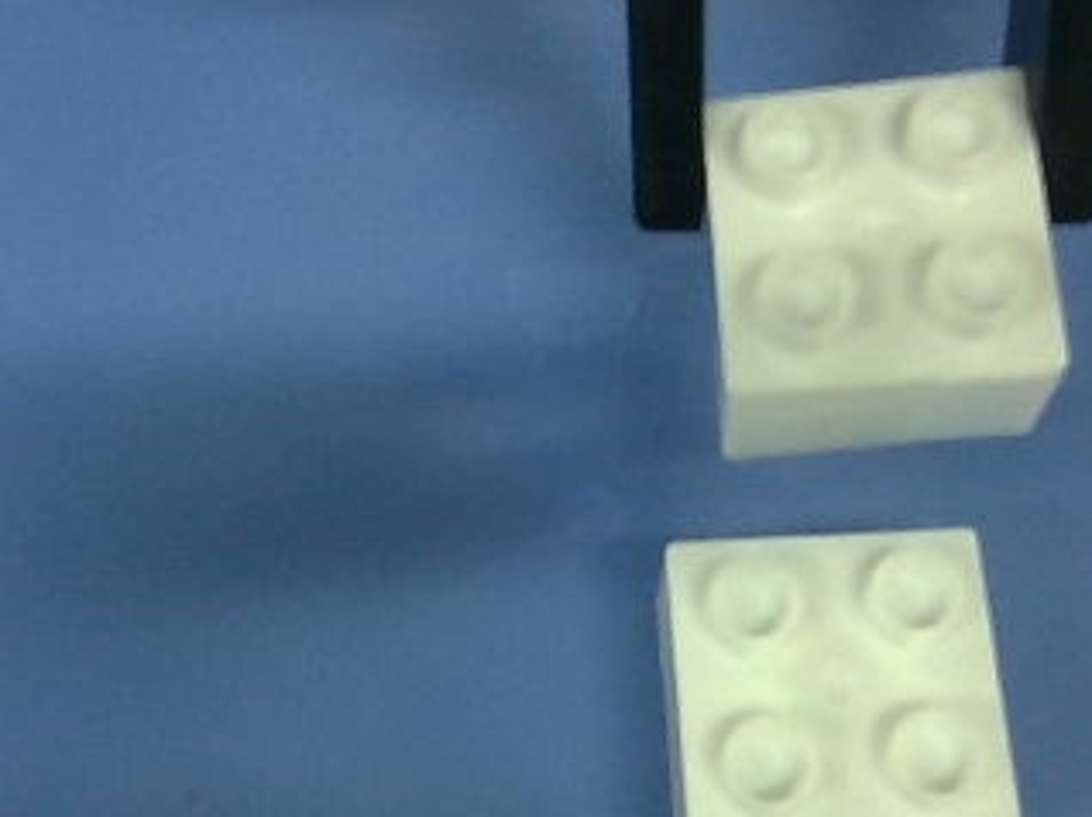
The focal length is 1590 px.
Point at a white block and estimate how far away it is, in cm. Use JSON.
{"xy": [839, 736], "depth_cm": 15.0}
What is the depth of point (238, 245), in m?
0.20
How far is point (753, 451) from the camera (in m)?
0.17
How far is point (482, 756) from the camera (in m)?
0.17
